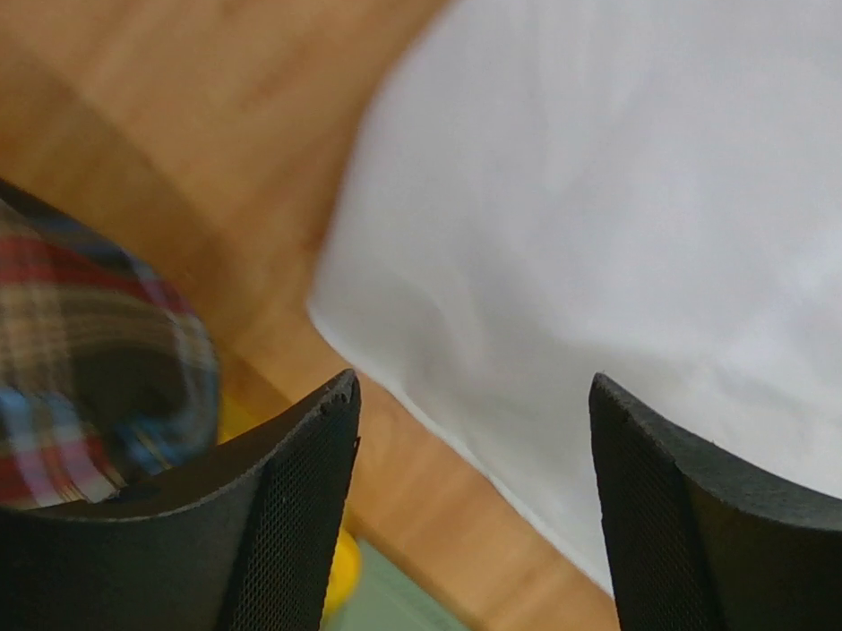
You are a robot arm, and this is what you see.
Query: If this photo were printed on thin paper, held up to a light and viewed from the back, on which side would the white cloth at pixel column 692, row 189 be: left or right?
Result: left
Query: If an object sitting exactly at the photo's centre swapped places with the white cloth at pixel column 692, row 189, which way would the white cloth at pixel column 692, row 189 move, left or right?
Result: left
